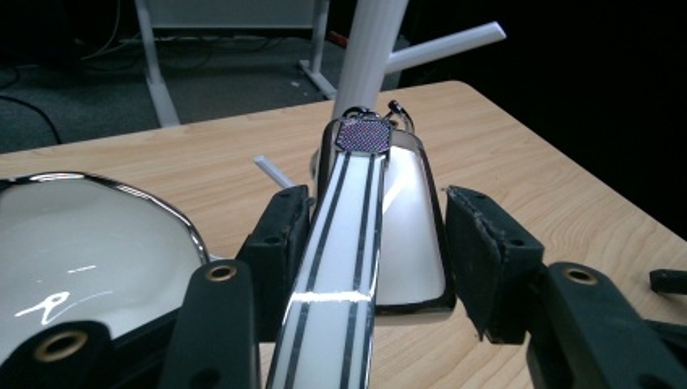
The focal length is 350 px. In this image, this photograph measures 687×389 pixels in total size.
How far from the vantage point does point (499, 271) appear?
0.238ft

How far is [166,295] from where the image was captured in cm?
23.2

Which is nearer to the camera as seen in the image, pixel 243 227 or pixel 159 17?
pixel 243 227

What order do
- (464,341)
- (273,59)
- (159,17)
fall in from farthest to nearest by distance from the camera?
(273,59) > (159,17) > (464,341)

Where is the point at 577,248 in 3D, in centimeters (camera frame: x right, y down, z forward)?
(25.2, 5.8, 37.7)

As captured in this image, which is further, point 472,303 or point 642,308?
point 642,308

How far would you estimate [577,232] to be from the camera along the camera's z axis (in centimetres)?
39.7

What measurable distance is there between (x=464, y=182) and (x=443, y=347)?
20.9cm

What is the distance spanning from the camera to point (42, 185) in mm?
173

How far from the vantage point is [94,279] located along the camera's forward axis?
0.213 m

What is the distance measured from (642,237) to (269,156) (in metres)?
0.445

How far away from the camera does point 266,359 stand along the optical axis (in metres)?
0.239

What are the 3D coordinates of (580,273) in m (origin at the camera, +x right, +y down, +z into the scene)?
(0.045, 0.015, 0.067)

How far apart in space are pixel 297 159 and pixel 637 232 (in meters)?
0.413

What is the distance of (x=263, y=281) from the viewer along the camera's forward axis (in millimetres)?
74

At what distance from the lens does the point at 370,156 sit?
100 millimetres

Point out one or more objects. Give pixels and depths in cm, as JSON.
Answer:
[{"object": "long white peg", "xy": [441, 47], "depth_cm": 14.5}]

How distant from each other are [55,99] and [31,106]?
0.332 feet
